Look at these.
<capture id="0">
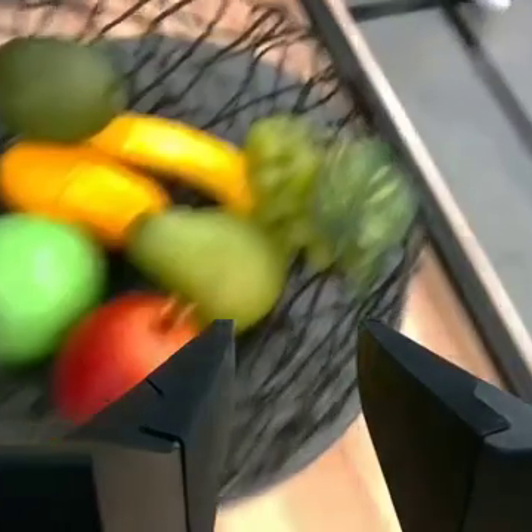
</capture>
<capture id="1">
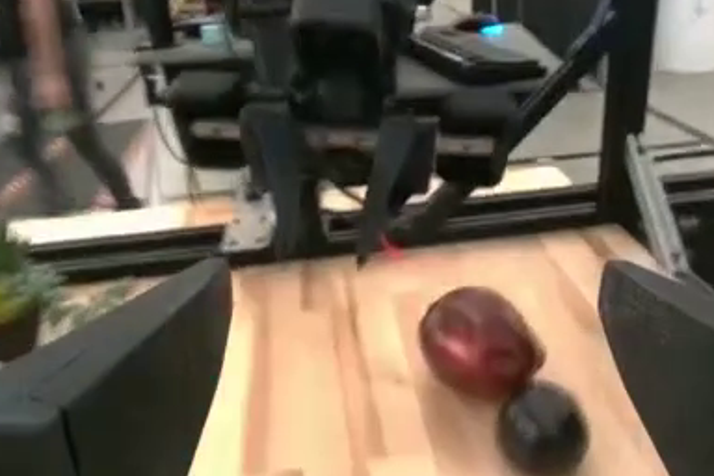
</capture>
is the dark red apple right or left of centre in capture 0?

Left

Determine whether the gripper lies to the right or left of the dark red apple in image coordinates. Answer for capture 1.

Left

